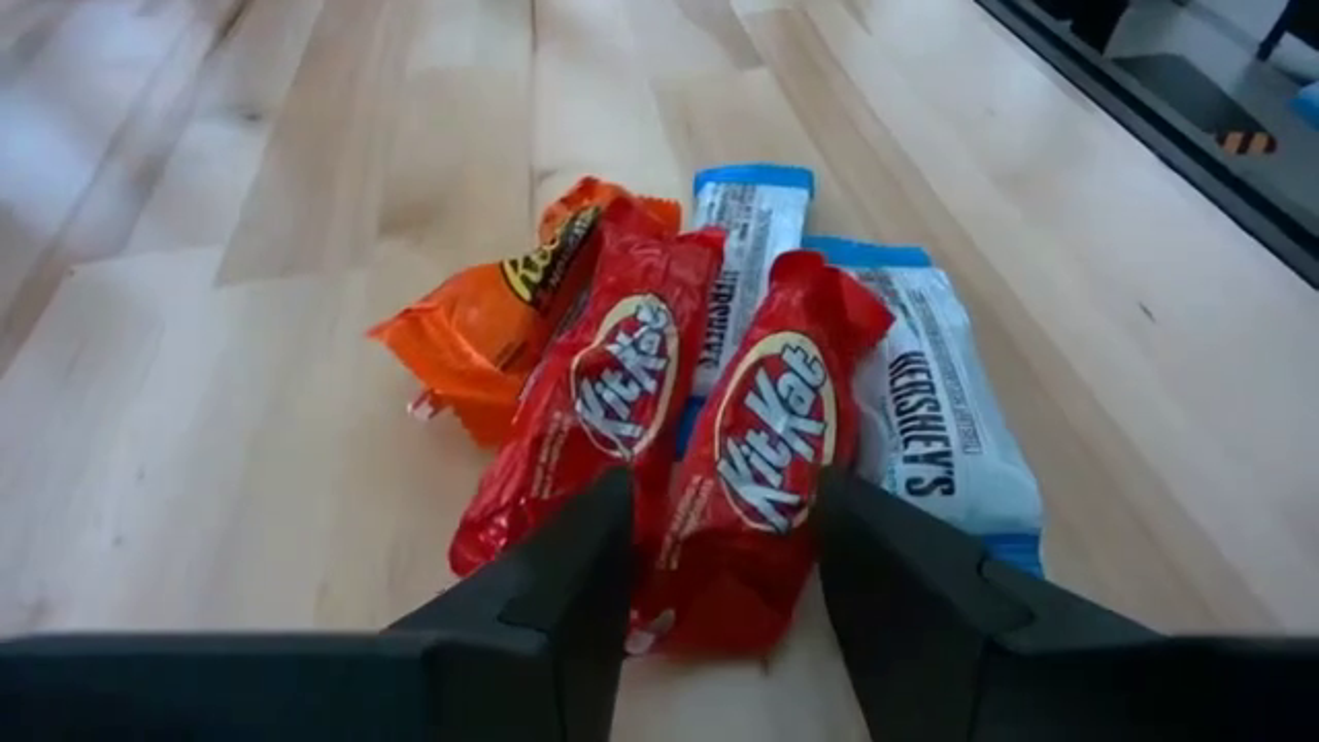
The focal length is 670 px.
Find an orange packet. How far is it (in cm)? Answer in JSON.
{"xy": [468, 336], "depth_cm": 13.5}
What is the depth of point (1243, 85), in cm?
179.3
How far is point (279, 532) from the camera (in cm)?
13.1
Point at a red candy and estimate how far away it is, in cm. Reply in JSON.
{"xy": [775, 425], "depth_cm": 11.0}
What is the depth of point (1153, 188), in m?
0.186
